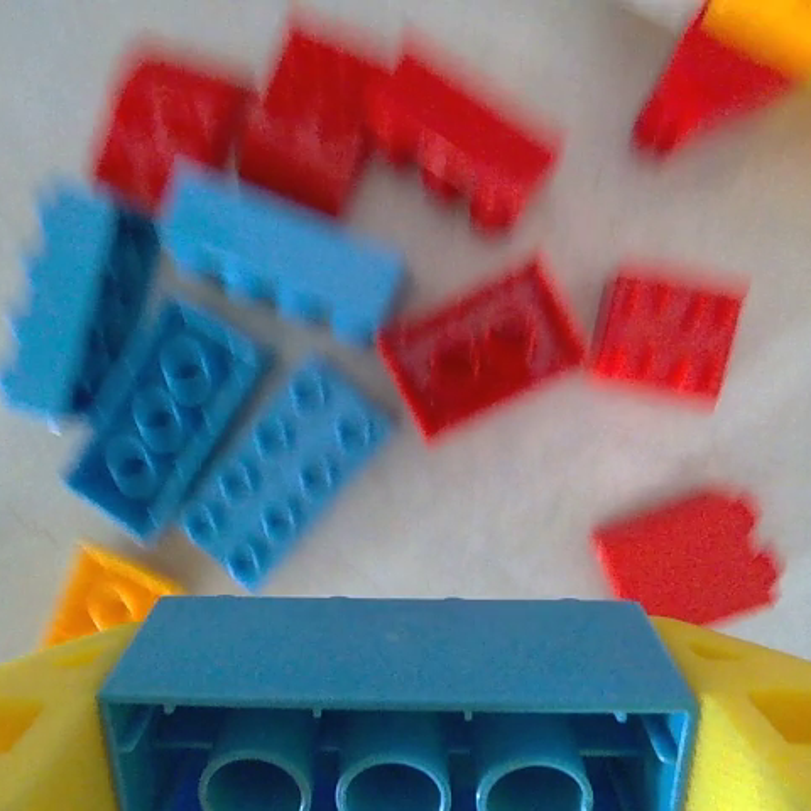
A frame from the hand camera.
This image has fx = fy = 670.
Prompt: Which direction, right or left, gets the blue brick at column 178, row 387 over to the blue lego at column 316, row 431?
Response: Right

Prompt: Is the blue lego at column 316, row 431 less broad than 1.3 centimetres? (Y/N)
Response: N

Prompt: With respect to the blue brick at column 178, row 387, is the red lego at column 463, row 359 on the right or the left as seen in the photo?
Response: Right

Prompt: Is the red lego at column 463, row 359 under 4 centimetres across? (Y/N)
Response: Y

